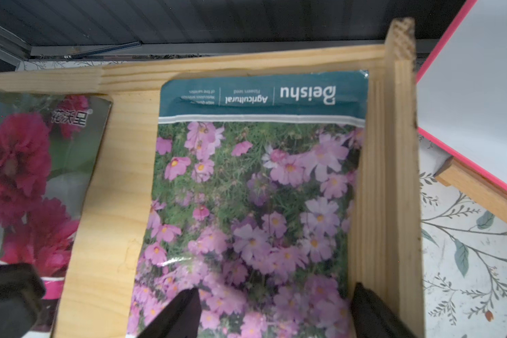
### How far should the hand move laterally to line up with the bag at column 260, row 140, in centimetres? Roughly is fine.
1 centimetre to the left

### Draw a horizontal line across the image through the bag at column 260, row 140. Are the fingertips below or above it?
below

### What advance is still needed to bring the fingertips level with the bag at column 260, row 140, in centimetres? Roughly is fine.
approx. 5 centimetres

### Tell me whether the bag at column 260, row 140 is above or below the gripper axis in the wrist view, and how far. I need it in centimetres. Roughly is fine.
5 centimetres up

